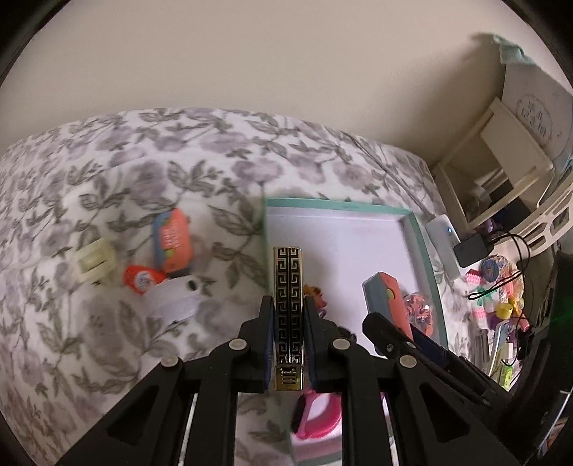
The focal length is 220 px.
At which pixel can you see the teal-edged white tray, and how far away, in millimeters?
(423, 247), 275 millimeters

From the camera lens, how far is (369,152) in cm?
36.6

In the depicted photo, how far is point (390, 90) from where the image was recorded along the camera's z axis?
315 millimetres

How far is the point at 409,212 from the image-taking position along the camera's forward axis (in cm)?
29.5

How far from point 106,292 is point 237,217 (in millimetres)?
179

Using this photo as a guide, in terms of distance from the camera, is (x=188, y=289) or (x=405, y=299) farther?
(x=405, y=299)

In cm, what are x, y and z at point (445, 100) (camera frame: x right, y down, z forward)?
(35.2, -32.1, 30.5)

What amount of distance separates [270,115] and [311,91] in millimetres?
89

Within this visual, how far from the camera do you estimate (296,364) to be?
0.343 ft

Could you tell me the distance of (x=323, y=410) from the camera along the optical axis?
18.0cm

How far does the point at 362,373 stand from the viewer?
0.061 meters

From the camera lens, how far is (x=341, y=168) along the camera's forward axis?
32.7 cm

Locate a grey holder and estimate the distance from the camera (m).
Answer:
(176, 299), 0.160 m

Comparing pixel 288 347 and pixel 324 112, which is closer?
pixel 288 347

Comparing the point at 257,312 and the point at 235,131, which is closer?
the point at 257,312

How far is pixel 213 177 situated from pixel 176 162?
0.062 meters

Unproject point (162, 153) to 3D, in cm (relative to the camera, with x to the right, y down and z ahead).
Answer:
(-17.9, -13.5, 26.4)

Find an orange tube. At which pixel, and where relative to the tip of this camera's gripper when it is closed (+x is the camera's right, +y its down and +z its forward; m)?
(141, 280), offset (-0.135, -0.003, 0.044)

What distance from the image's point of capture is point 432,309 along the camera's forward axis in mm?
237

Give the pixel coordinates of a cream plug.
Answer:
(95, 260)

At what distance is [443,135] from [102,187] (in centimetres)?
69.8
